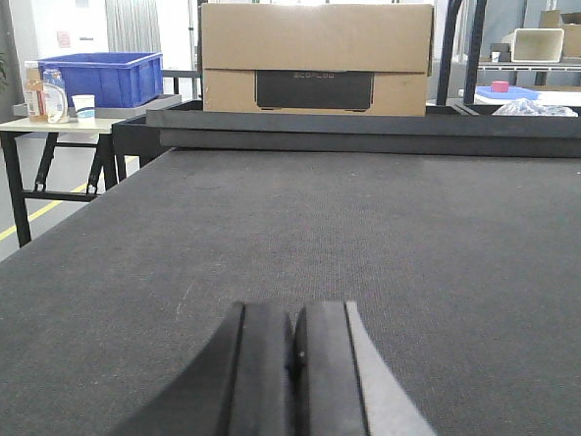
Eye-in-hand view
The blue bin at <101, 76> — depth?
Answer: 157.9 centimetres or so.
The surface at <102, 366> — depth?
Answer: 36.5 centimetres or so.
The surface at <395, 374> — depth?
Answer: 36.3 centimetres or so.
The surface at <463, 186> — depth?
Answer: 79.6 centimetres or so.
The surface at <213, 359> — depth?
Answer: 9.3 centimetres or so.
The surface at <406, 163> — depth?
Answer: 93.4 centimetres or so.
